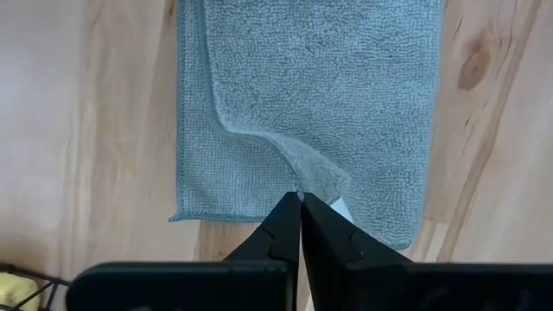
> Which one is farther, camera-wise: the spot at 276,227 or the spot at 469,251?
the spot at 469,251
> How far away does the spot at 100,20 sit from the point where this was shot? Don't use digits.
fifteen centimetres
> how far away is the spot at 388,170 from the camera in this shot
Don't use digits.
eighteen centimetres
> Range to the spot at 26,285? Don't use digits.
seventeen centimetres
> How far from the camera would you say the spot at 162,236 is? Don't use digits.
eighteen centimetres
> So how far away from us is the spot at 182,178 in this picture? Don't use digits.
seventeen centimetres
